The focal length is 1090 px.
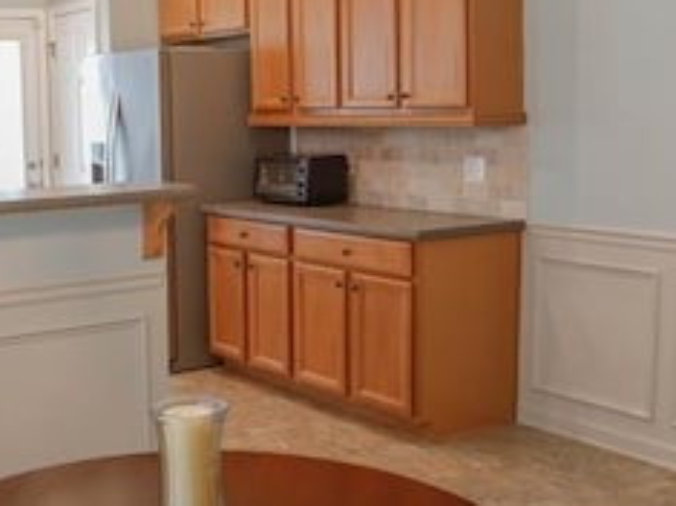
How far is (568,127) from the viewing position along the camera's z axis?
172 inches

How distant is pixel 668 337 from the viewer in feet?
13.6

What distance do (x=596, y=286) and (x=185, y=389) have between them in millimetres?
1890

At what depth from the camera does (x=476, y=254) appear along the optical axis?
174 inches

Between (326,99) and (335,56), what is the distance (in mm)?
199

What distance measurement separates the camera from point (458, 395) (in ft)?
14.6

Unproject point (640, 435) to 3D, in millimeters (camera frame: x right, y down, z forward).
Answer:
(1087, 672, 4260)

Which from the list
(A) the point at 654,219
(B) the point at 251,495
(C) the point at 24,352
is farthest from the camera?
(A) the point at 654,219

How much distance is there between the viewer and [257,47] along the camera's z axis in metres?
5.27

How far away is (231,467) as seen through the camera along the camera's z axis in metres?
2.05

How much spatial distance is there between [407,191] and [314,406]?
1068 millimetres

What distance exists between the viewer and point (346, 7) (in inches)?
187

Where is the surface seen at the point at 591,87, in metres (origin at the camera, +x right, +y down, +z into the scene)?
(0.93, -0.62, 4.27)

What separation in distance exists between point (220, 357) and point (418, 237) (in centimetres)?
162

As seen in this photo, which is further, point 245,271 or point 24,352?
point 245,271

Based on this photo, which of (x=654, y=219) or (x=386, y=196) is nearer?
(x=654, y=219)

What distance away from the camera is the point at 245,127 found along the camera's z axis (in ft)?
18.0

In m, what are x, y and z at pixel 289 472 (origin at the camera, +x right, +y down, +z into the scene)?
(-0.09, 0.41, 2.03)

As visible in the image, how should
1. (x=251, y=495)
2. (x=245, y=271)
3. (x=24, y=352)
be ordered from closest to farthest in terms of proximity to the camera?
(x=251, y=495)
(x=24, y=352)
(x=245, y=271)

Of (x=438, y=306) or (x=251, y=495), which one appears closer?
(x=251, y=495)

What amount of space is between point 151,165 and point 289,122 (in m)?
0.71

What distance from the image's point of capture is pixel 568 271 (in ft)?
14.5

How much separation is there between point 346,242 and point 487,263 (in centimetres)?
56
